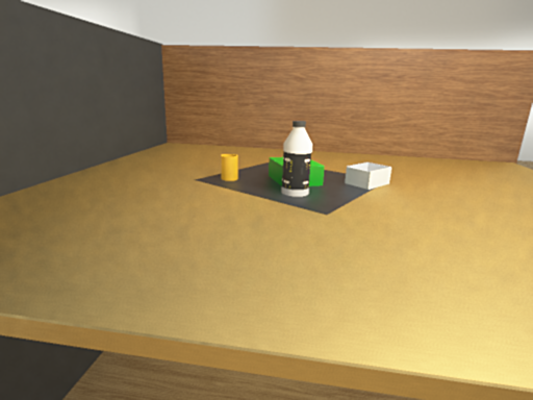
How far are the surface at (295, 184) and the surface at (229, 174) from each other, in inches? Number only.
8.1
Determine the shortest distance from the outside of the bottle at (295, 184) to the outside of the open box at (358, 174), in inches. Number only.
5.7
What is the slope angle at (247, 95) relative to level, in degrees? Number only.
90
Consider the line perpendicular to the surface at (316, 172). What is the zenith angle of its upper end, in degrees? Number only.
90
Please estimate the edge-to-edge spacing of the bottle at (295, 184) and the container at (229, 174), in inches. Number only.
5.9
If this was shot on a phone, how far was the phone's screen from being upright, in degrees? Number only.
18
